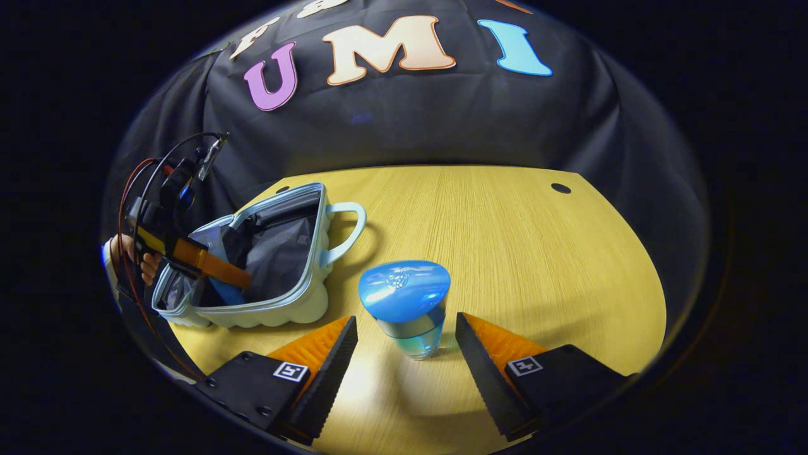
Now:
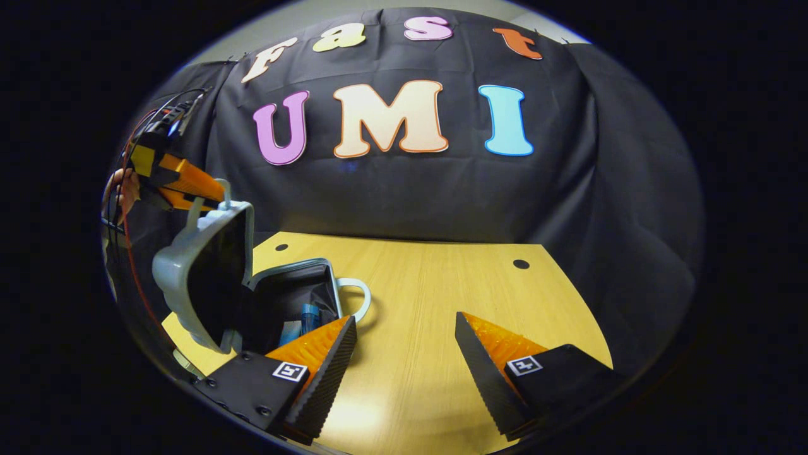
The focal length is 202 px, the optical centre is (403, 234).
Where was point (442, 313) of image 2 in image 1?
[468, 237]
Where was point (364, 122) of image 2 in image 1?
[357, 52]
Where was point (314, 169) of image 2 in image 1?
[309, 103]
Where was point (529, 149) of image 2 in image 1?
[547, 71]
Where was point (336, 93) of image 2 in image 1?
[324, 37]
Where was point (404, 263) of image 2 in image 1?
[417, 185]
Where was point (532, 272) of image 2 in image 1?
[573, 197]
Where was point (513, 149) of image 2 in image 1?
[530, 69]
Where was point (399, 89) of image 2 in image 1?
[391, 23]
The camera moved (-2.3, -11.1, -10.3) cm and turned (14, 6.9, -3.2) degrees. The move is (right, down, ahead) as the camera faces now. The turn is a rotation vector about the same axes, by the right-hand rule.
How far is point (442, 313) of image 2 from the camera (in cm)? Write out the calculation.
Same point in image 1: (468, 237)
Lens distortion: too large to triangulate
Estimated depth: about 40.7 cm
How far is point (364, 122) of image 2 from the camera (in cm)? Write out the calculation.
Same point in image 1: (357, 52)
Lens distortion: too large to triangulate
Estimated depth: about 57.1 cm
